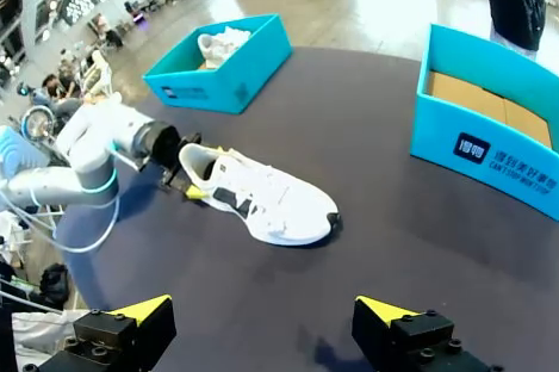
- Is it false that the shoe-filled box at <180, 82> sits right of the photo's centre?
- yes
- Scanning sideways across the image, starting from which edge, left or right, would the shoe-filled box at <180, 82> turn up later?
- right
